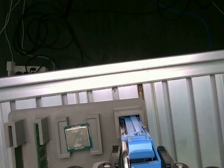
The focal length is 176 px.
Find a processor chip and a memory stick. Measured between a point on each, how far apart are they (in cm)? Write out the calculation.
Processor chip: at (78, 135), depth ≈ 25.4 cm
Memory stick: at (39, 150), depth ≈ 24.2 cm
Gap in the image plane ≈ 5.3 cm
Depth gap = 25.4 - 24.2 = 1.2 cm
Straight-line distance = sqrt(gap in the image plane^2 + depth gap^2) = sqrt(5.3^2 + 1.2^2) = 5.4 cm
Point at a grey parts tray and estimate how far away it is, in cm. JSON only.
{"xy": [74, 110], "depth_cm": 26.7}
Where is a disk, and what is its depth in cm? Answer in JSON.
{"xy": [139, 152], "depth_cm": 11.8}
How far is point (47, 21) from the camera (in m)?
1.09
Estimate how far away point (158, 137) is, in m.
0.28
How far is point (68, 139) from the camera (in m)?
0.25
